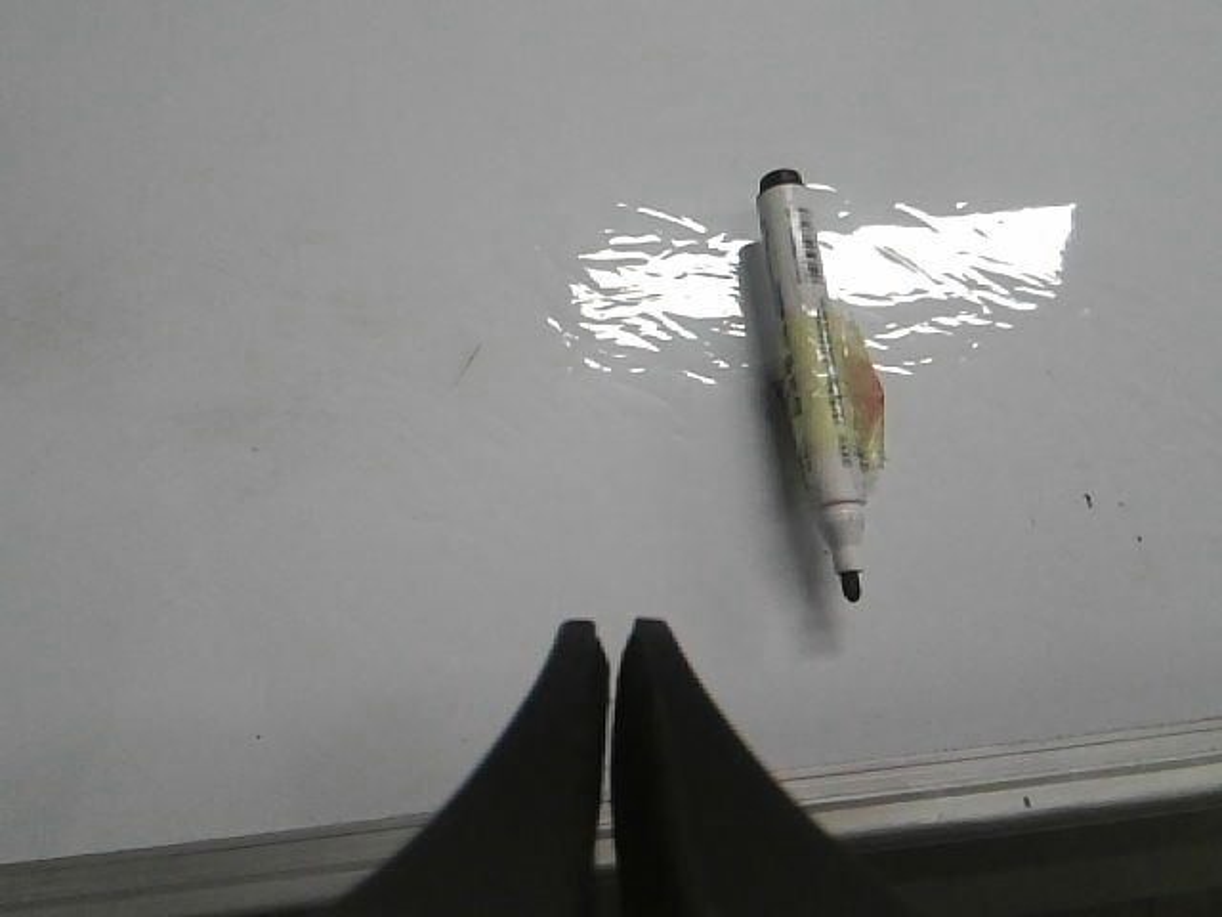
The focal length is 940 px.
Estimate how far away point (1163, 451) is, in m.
0.285
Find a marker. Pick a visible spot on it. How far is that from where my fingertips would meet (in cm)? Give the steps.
Where the fingertips would meet: pixel (609, 688), depth ≈ 11.6 cm
Marker: pixel (833, 392), depth ≈ 26.2 cm
Forward = object depth - fingertip depth = 26.2 - 11.6 = 14.6 cm
Right of the fingertips ≈ 6.2 cm
Down from the fingertips ≈ -4.1 cm
Straight-line distance = √(forward² + right² + down²) = √(14.6² + 6.2² + (-4.1)²) = 16.4 cm
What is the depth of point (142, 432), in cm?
27.3
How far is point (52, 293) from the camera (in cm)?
28.8
